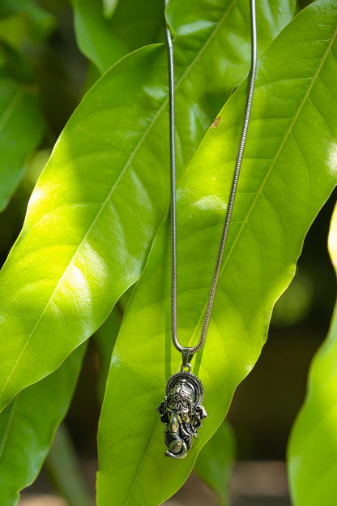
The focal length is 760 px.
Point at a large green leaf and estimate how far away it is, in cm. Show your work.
Position in the image: (218, 462)
Opposite edges: (219, 503), (221, 423)
Size in pixels = sqrt((221 - 219)**2 + (503 - 423)**2) = 80 px
Actual size ~ 5.1 cm
Depth = focal length * actual size / size in pixels = 760 * 5.1 / 80 = 48.4 cm
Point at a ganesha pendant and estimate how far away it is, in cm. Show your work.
Position in the image: (181, 413)
Opposite edges: (177, 458), (186, 371)
Size in pixels = sqrt((186 - 177)**2 + (458 - 371)**2) = 87 px
Actual size ~ 3.7 cm
Depth = focal length * actual size / size in pixels = 760 * 3.7 / 87 = 32.3 cm
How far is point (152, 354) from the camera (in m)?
0.323
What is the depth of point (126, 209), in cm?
33.2
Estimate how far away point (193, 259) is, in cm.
32.6
